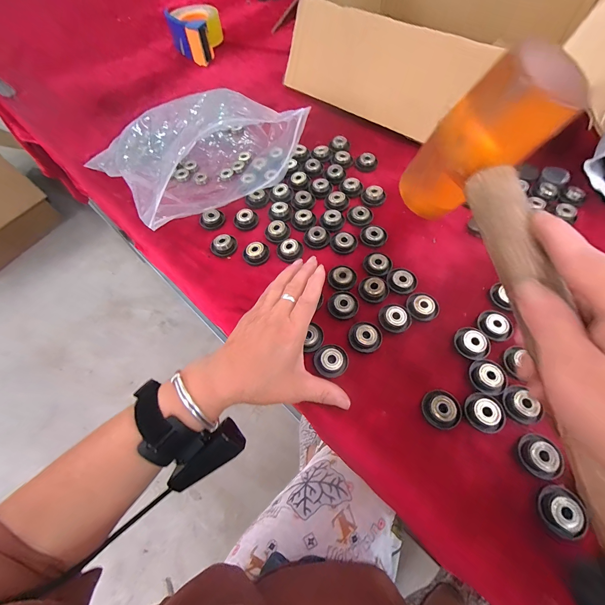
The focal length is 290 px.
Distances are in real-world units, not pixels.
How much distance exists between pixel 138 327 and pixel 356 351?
1108 mm

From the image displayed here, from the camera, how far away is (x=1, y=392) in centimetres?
120.8

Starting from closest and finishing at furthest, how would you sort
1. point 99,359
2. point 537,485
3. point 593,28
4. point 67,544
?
point 67,544, point 537,485, point 593,28, point 99,359

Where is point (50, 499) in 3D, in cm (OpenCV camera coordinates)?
(-17.7, 13.8, 20.3)

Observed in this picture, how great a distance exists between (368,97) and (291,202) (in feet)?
0.815

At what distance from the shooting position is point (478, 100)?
0.171 m

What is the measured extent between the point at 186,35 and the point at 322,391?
2.354ft

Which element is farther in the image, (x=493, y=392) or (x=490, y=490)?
(x=493, y=392)

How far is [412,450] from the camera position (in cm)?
25.3

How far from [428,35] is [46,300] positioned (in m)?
1.510

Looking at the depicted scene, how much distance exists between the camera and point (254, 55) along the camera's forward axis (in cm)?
64.2

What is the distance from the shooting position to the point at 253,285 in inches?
13.05

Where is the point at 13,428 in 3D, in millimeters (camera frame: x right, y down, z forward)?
(-1210, 528, 1211)

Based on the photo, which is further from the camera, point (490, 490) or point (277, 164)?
point (277, 164)

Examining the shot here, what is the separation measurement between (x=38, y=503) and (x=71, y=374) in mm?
1198

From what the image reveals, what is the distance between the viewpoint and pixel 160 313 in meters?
1.142

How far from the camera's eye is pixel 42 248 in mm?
1370

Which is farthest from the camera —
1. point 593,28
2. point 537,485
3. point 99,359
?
point 99,359

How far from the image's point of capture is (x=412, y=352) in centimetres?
28.9

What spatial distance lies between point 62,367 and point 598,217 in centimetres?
159.1

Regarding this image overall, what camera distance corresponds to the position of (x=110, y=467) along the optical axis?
8.61 inches

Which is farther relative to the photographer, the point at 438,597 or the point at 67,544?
the point at 438,597

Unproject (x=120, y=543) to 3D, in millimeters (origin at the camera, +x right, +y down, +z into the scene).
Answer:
(-489, 650, 777)
